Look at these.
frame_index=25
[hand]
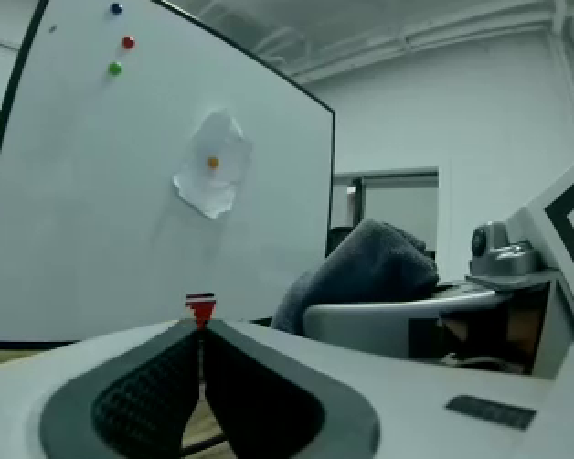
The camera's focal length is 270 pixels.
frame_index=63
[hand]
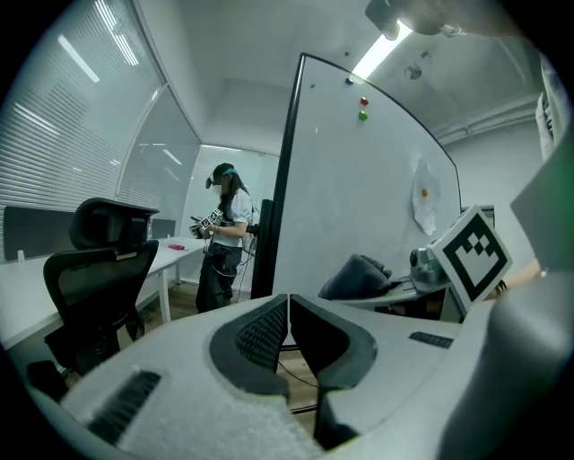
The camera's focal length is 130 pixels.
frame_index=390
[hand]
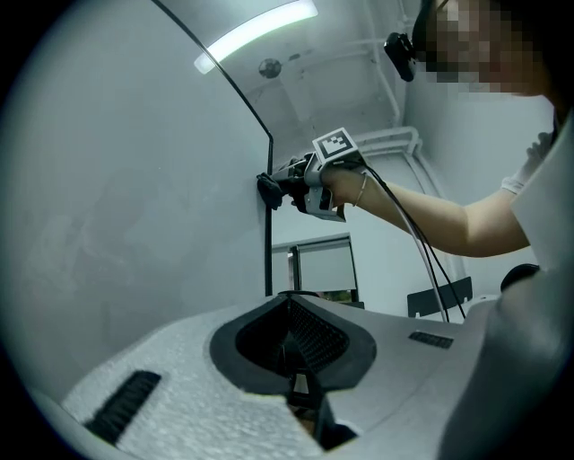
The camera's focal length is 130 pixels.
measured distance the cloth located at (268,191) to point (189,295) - 23.8 centimeters.
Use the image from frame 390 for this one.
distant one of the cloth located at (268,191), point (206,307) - The cloth located at (268,191).
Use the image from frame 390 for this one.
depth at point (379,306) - 113.5 centimeters.
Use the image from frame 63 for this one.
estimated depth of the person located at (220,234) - 95.3 centimeters.
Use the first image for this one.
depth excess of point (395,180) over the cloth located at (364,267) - 244.1 centimeters.
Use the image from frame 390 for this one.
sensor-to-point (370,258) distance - 136.4 centimeters.
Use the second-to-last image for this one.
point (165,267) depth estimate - 76.1 centimeters.
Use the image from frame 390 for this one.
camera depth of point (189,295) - 11.4 centimeters.
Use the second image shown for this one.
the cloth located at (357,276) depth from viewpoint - 13.6 centimeters.
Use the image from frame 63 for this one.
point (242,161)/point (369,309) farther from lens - Point (242,161).
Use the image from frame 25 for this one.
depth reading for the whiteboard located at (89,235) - 47.7 centimeters.
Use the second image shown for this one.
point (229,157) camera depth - 203.5 centimeters.
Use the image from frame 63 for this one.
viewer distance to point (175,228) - 173.6 centimeters.
